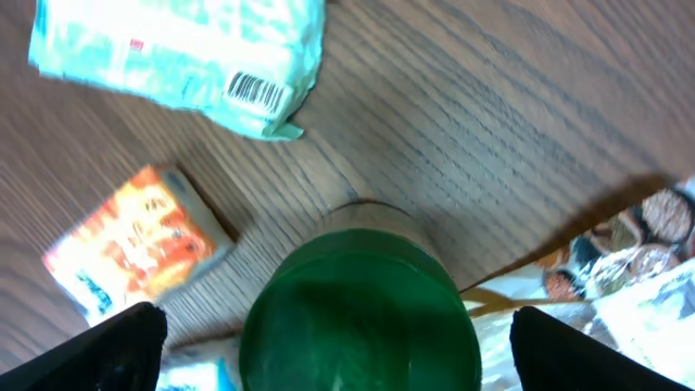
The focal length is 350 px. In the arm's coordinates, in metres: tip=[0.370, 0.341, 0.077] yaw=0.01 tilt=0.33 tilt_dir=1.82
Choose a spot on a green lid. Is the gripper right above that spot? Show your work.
Green lid: at (361, 310)
Spot straight below the gripper: (343, 323)
Gap right in the picture: about 0.005 m
Gap up in the picture: about 0.009 m
Picture right, in the arm's axes = (cos(yaw), sin(yaw)) = (cos(0.01), sin(0.01)) = (1.000, 0.010)
Picture up, in the arm's axes = (-sin(yaw), cos(yaw)) = (-0.010, 1.000)
Move = gap right * picture right + gap up * picture up = 0.005 * (1.000, 0.010) + 0.009 * (-0.010, 1.000) = (0.005, 0.009) m
New position = tip + move = (0.370, 0.341) + (0.005, 0.009) = (0.375, 0.350) m
Length of the move = sqrt(0.005^2 + 0.009^2) = 0.010 m
Lined up (within 0.02 m)? 0.010 < 0.02, so yes
